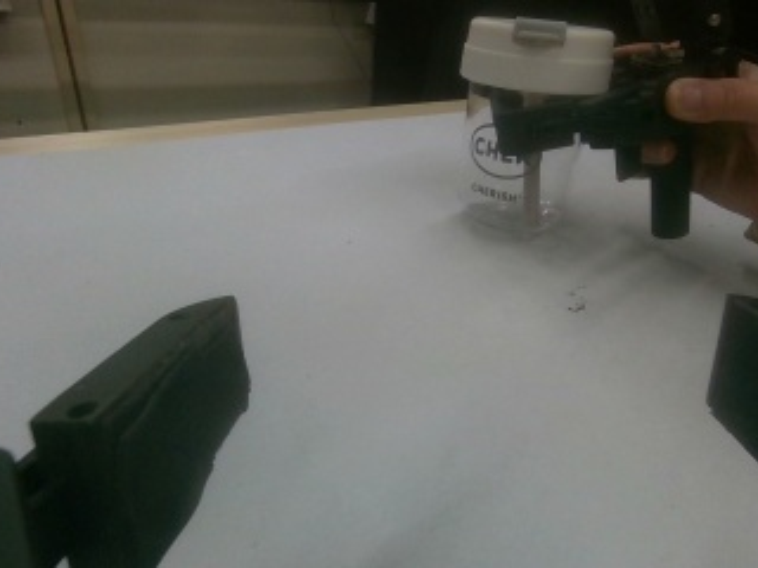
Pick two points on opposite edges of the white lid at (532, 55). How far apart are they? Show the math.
True span ≈ 7.7 cm
Endpoints: (465, 49), (612, 63)
Span in the image = √((612 - 465)² + (63 - 49)²) = 148 px
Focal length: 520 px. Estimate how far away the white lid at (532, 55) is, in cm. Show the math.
Depth = focal length · true span / span in the image = 520 · 7.7 / 148 = 27.1 cm
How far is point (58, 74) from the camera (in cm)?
125.8
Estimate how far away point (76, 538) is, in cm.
5.9
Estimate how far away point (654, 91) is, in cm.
24.5
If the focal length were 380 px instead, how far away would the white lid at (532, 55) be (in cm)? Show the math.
Depth = focal length · true span / span in the image = 380 · 7.7 / 148 = 19.8 cm
